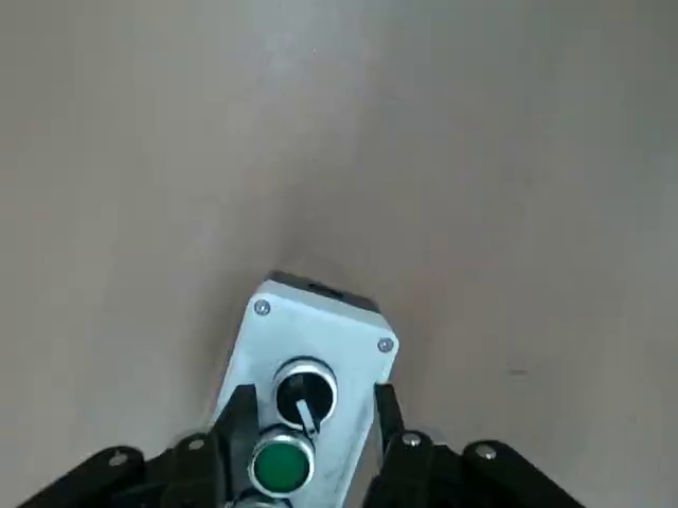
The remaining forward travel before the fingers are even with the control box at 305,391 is 0.017 m.
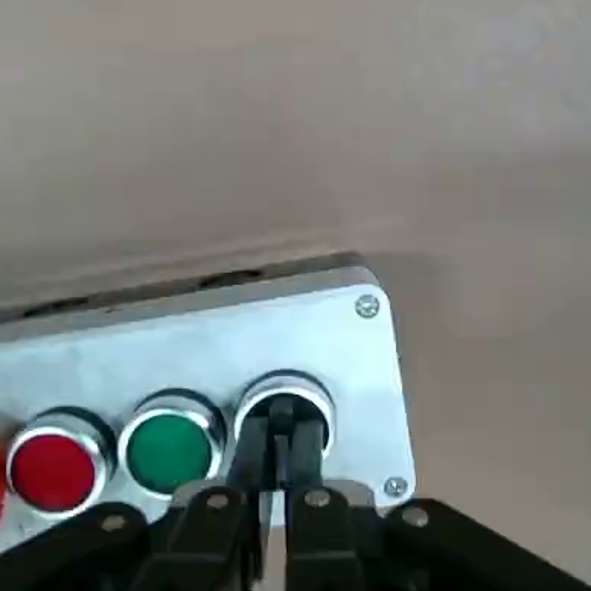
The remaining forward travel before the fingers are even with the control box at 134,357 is 0.016 m.
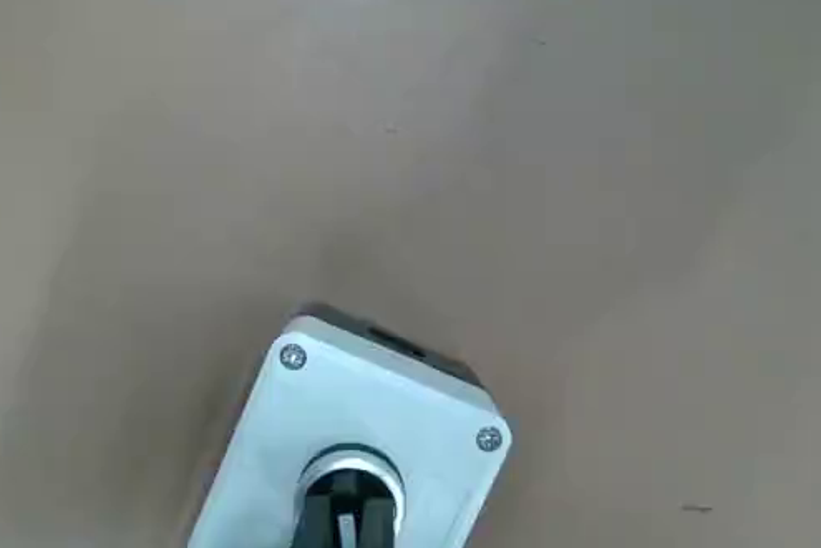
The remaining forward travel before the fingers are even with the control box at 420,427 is 0.018 m.
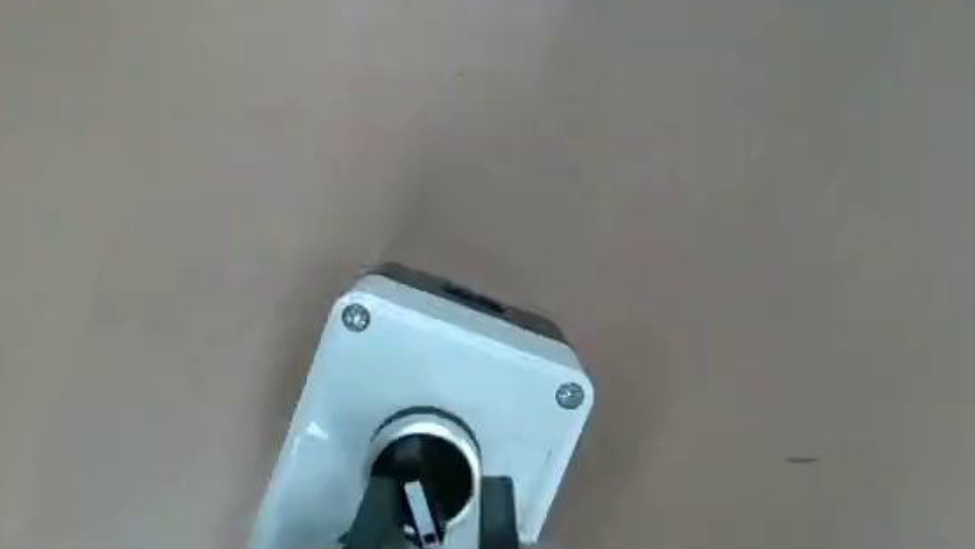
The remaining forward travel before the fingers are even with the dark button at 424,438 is 0.009 m.
